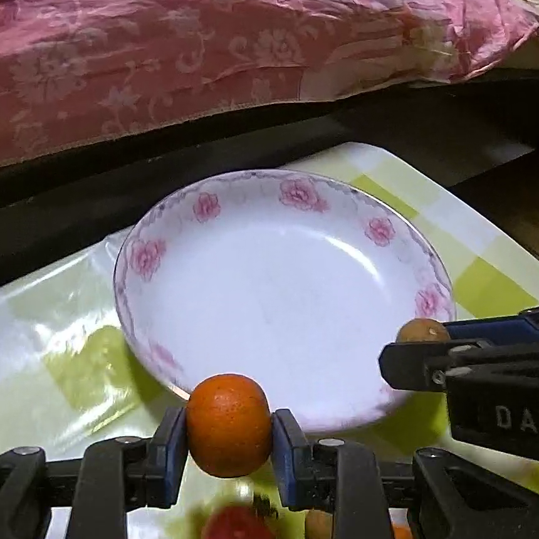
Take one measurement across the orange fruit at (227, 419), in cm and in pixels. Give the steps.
Real span: about 3.2 cm
Endpoints: (223, 375), (234, 477)
Span in pixels = sqrt((234 - 223)^2 + (477 - 375)^2) = 103 px
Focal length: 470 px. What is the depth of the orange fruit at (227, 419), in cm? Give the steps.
Depth = focal length * real span / span in pixels = 470 * 3.2 / 103 = 14.6 cm
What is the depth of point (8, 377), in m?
0.230
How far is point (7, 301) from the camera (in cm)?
25.6
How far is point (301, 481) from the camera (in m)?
0.104
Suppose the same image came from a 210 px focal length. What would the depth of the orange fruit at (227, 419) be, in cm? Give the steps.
Depth = focal length * real span / span in pixels = 210 * 3.2 / 103 = 6.5 cm
